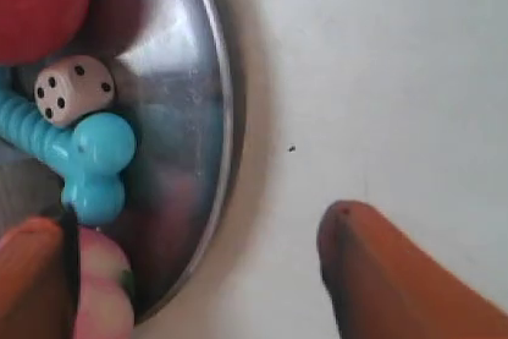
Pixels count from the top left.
<question>Relative to my gripper, is the plate at x=178, y=65 on the left or the right?</question>
<answer>left</answer>
<question>How far should I advance the hand so its fingertips are level with the plate at x=178, y=65? Answer in inches.</question>
<answer>6.2 inches</answer>
